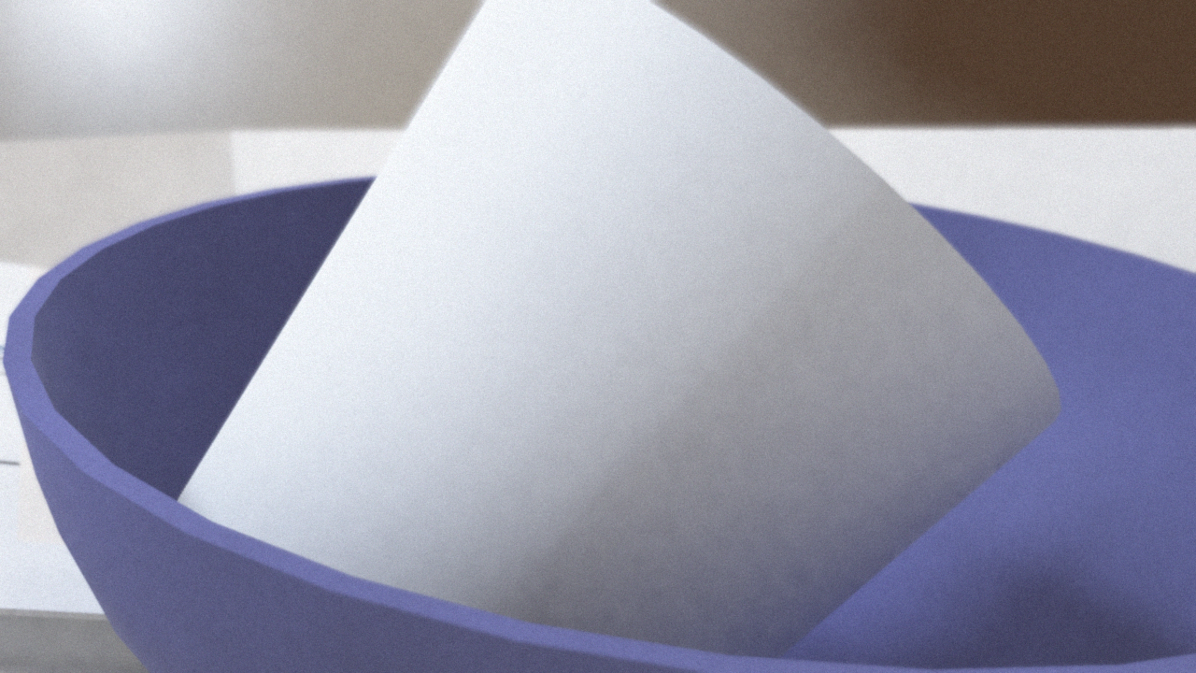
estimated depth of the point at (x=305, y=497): 0.15 metres
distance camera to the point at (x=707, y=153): 0.13 metres
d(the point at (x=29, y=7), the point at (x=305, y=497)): 3.56 metres
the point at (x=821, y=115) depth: 3.90 metres
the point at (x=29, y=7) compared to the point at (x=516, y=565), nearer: the point at (x=516, y=565)
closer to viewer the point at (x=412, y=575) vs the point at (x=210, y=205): the point at (x=412, y=575)
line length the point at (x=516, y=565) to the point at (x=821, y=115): 3.87 metres
